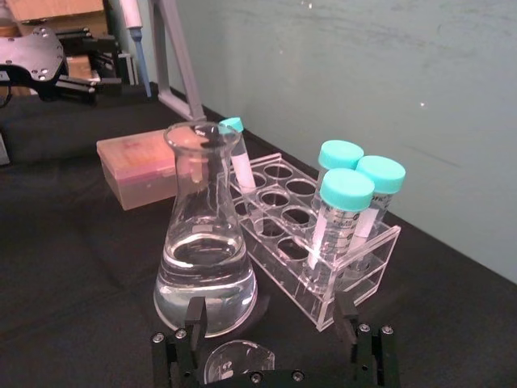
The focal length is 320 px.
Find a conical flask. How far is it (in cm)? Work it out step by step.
Pixel: (205, 262)
Opposite edges: (205, 296), (216, 124)
Apparent span = √((216 − 205)² + (296 − 124)²) = 172 px
Real span ≈ 11.8 cm
Distance from the camera = focal length × real span ÷ apparent span = 320 × 11.8 ÷ 172 = 22.0 cm
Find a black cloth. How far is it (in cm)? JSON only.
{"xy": [79, 258], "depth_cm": 30.0}
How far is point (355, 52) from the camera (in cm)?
66.3
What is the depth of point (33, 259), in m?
0.295
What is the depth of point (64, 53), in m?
0.315
